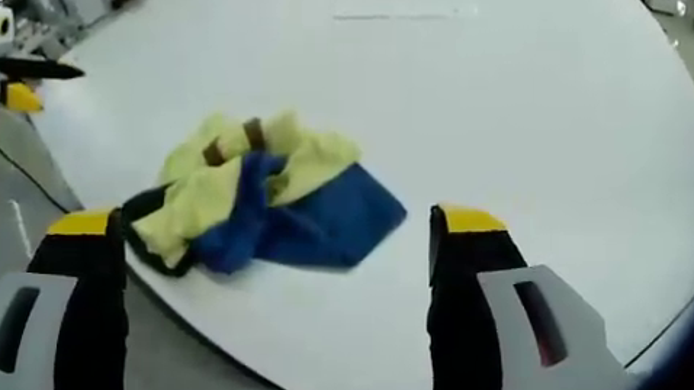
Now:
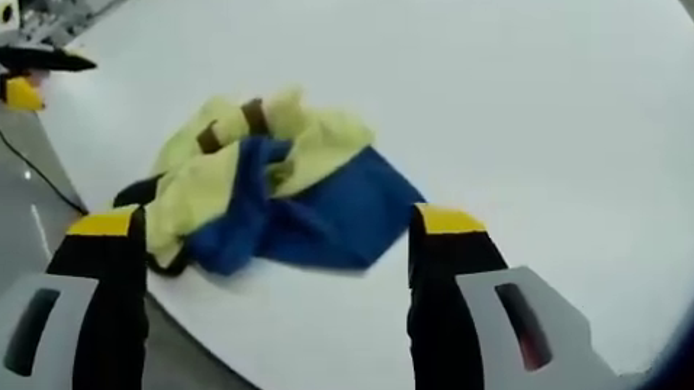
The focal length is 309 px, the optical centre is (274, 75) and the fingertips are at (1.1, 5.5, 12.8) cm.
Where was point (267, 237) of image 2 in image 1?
[265, 240]
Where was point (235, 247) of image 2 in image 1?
[238, 249]
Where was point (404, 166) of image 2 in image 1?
[387, 179]
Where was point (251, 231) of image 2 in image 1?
[251, 235]
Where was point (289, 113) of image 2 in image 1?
[285, 132]
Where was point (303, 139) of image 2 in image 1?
[297, 155]
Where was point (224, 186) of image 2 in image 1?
[227, 195]
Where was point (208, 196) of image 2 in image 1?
[213, 204]
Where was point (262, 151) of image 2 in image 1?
[261, 165]
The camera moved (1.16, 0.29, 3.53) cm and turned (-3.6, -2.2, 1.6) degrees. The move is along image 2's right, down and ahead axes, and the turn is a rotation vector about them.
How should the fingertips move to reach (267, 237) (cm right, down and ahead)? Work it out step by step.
In image 1: (265, 240)
Lens distortion: too large to triangulate
Depth: about 22.7 cm
Right of the camera: about -0.6 cm
Down from the camera: about 13.2 cm
Offset = (right, down, depth) - fingertips = (-0.6, 13.2, 22.7) - (1.1, 5.5, 12.8) = (-1.7, 7.7, 9.9) cm
Is that point where the fingertips would close? no
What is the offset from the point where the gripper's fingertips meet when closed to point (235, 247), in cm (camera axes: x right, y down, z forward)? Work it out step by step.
In image 1: (238, 249)
Lens distortion: too large to triangulate
Depth: about 22.0 cm
Right of the camera: about -3.1 cm
Down from the camera: about 13.8 cm
Offset = (right, down, depth) - fingertips = (-3.1, 13.8, 22.0) - (1.1, 5.5, 12.8) = (-4.2, 8.3, 9.2) cm
Is that point where the fingertips would close? no
